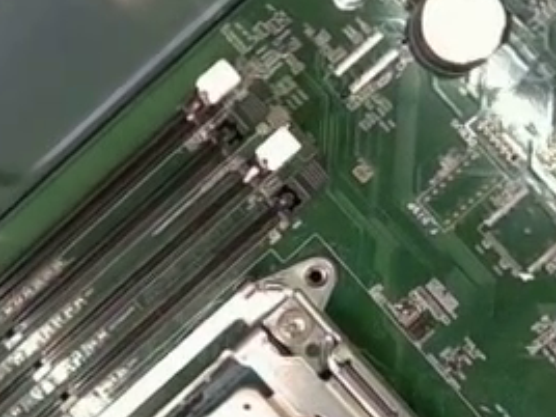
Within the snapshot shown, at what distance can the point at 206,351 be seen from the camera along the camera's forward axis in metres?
0.200

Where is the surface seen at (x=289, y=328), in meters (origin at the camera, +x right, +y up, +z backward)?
(0.002, -0.029, -0.198)

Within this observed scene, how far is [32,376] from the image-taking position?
198mm

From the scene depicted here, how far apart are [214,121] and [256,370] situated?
2.39 inches

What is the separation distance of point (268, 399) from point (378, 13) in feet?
0.321

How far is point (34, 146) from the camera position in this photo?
0.178 m

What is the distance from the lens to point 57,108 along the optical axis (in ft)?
0.559

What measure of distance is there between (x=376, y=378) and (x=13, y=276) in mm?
92

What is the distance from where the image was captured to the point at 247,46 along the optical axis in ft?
0.672

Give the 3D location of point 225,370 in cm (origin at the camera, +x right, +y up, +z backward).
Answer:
(-1.3, -3.9, -19.8)

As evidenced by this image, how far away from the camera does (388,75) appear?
8.11 inches

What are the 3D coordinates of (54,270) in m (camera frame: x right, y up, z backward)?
(-0.055, -0.015, -0.199)

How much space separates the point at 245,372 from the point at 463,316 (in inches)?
2.17

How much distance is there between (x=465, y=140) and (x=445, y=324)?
45 mm

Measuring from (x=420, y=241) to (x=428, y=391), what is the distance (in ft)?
0.120

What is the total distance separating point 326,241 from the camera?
0.204 m

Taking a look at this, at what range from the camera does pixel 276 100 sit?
205mm

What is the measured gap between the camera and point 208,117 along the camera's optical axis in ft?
0.648
